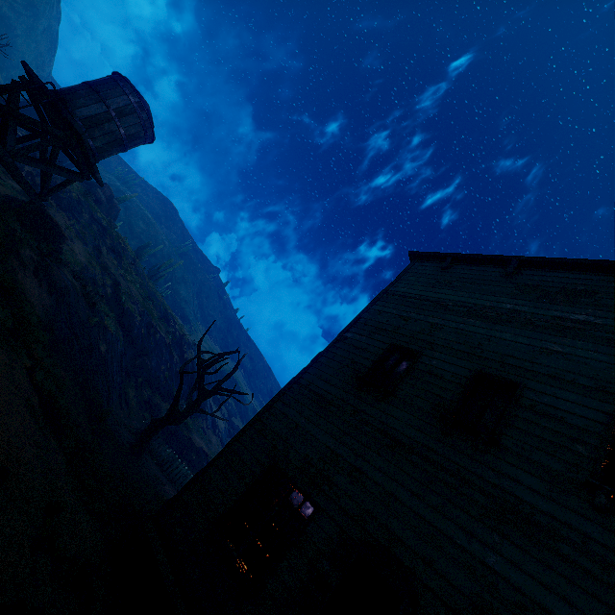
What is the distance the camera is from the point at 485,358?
6.32 metres

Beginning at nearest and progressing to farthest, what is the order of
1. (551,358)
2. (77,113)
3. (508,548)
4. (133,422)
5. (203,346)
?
(508,548) < (551,358) < (77,113) < (133,422) < (203,346)

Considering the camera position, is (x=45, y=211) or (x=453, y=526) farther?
(x=45, y=211)

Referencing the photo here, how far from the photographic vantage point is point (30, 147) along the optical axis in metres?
10.0

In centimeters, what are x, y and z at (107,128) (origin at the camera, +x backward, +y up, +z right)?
(-1169, 681, -762)

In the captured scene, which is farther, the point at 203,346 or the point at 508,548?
the point at 203,346

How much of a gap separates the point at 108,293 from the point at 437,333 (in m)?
21.6

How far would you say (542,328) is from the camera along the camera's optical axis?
253 inches

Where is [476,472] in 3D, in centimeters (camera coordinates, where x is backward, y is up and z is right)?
(-472, -253, 259)

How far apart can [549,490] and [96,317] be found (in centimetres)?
1892

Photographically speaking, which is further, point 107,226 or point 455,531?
point 107,226

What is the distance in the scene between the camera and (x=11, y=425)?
18.3 ft

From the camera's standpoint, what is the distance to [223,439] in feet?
124

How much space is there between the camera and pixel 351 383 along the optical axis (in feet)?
23.2

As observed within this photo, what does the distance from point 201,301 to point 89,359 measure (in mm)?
67727

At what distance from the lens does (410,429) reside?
5.68 m

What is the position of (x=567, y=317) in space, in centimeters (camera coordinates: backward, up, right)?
(-638, -21, 540)

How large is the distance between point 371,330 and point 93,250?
2270cm

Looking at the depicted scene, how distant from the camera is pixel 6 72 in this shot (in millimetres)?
55594

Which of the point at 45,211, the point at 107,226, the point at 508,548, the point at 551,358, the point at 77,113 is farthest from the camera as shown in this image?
the point at 107,226

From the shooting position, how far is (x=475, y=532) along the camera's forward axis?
414cm

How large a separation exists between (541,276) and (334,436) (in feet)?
21.2

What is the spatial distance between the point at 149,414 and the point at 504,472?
71.2ft
